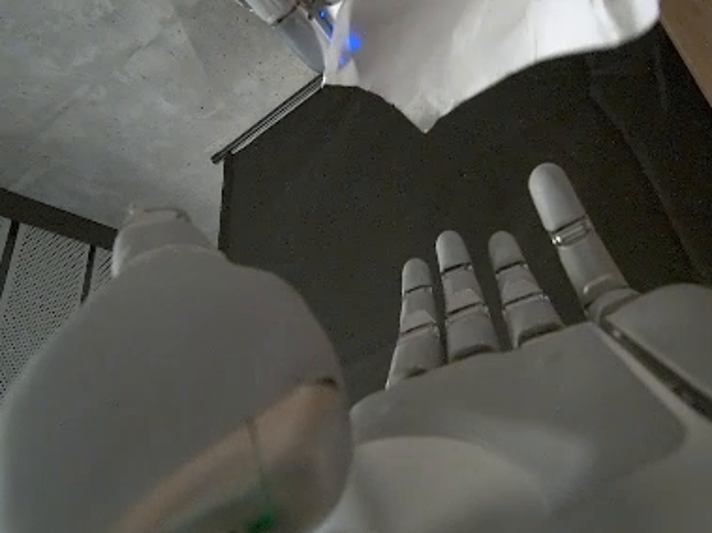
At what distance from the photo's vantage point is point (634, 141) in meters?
0.474

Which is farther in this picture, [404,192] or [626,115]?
[404,192]

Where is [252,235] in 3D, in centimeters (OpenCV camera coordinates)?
(-19.8, -5.8, 86.8)

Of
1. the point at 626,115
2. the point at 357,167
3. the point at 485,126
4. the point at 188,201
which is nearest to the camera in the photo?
the point at 626,115

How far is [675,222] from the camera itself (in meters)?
0.424

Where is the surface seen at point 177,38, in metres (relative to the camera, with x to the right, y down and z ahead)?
(-0.374, -0.451, 0.944)

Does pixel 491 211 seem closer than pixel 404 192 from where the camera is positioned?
Yes

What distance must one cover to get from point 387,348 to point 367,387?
5.8 cm

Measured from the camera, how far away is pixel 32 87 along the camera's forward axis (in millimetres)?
1042

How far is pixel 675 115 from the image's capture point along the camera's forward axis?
0.453m

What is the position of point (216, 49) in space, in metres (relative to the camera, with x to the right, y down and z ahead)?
(-0.299, -0.442, 0.962)

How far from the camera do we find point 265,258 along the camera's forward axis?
82.2cm

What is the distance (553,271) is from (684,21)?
28.9 centimetres

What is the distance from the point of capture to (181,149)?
123.4cm

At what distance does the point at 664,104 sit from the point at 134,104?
1121 millimetres

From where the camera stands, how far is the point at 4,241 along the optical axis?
1.333m

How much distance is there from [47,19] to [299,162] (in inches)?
21.86

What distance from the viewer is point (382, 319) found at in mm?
617

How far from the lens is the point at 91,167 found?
1.281 m

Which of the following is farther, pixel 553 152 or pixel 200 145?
pixel 200 145

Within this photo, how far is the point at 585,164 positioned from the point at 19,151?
137.2 cm

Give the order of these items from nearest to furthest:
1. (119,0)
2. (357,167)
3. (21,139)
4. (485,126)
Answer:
(485,126) → (357,167) → (119,0) → (21,139)

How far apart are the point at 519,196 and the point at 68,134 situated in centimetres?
115.8
